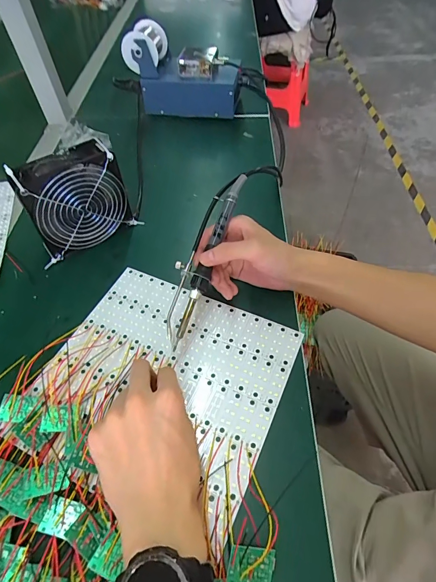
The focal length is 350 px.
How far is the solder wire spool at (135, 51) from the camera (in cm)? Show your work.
Endpoints: (139, 20), (139, 74)
Real size ≈ 9.7 cm
Size in pixels = 74 - 20 = 54 px
Depth = focal length × real size / size in pixels = 350 × 9.7 / 54 = 62.9 cm
